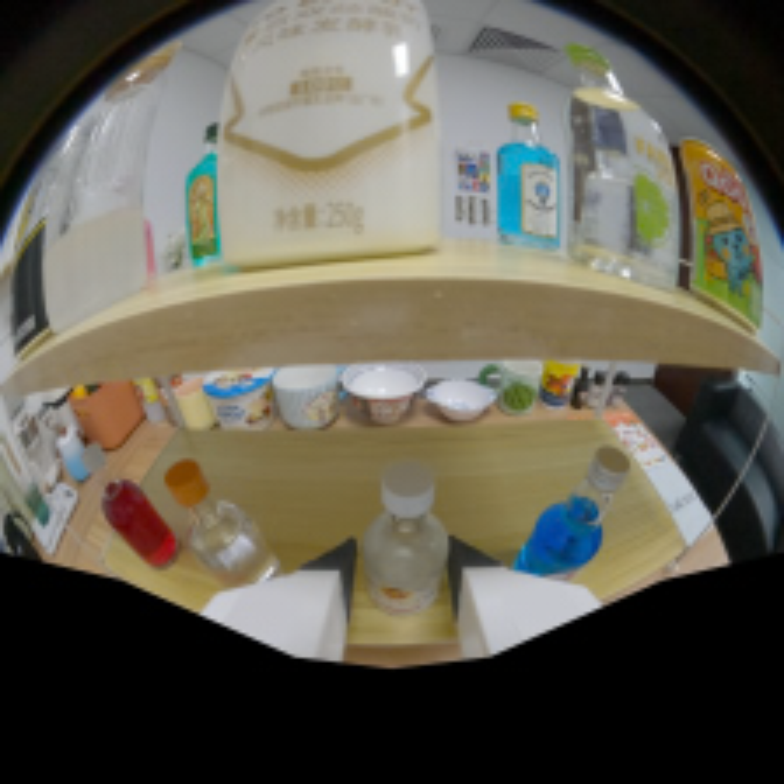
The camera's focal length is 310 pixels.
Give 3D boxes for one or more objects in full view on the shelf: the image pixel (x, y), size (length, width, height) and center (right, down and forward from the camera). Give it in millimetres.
clear bottle with orange cap: [222, 537], [36, 26, 97], [-79, 78, 121] mm

